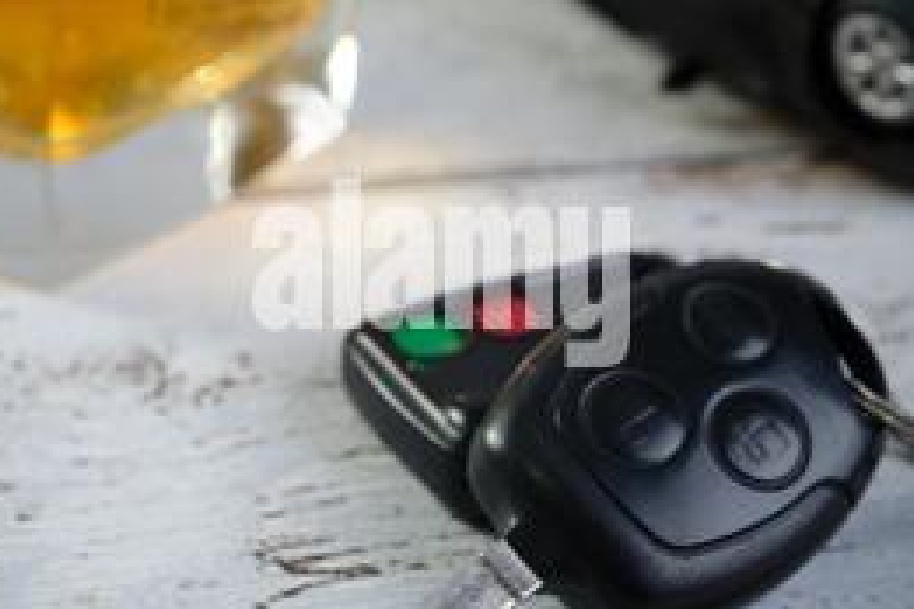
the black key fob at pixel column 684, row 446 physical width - 3.5 centimetres
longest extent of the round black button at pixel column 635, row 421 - 1.2 centimetres
